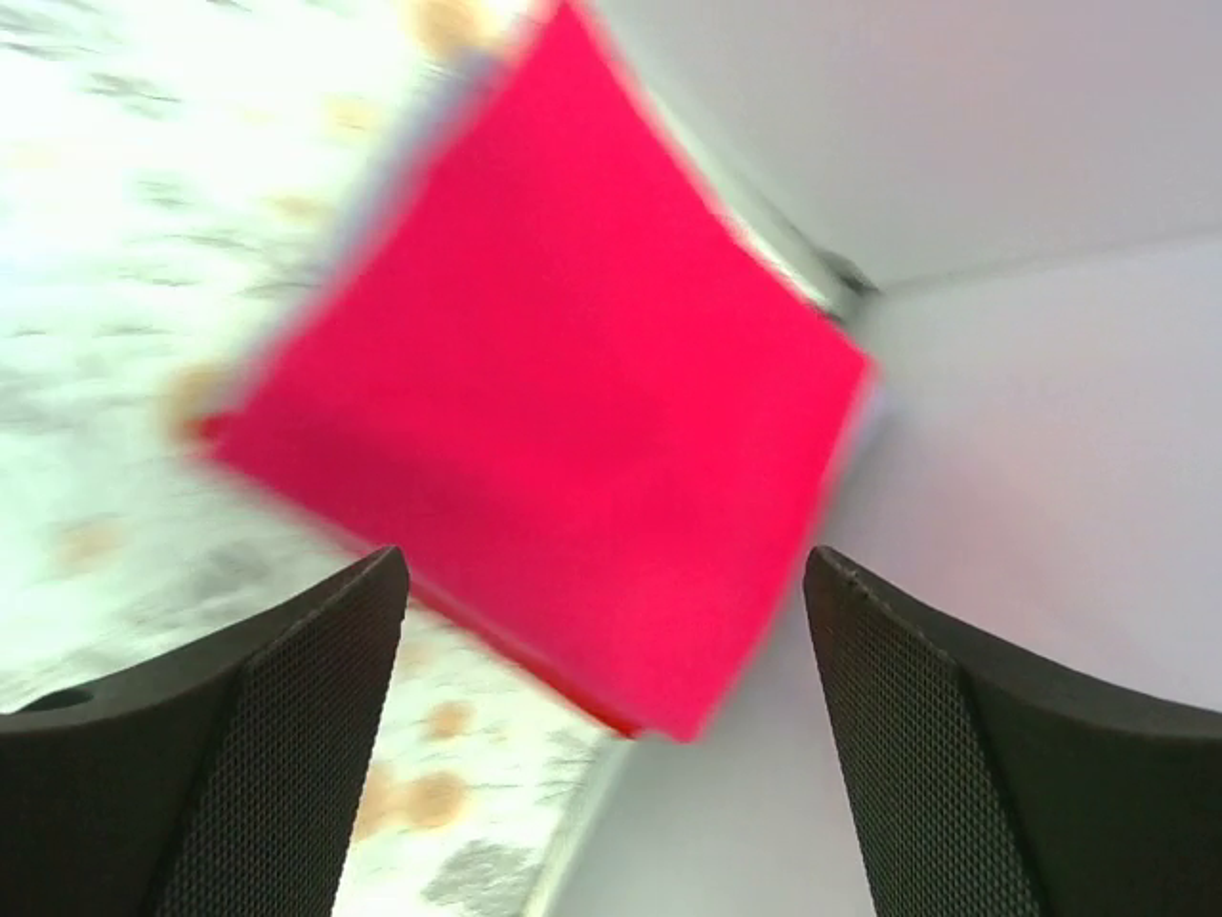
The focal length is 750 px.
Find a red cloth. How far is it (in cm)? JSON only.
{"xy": [562, 396], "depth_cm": 29.2}
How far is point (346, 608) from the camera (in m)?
0.117
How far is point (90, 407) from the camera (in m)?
0.282
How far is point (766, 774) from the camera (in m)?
0.365
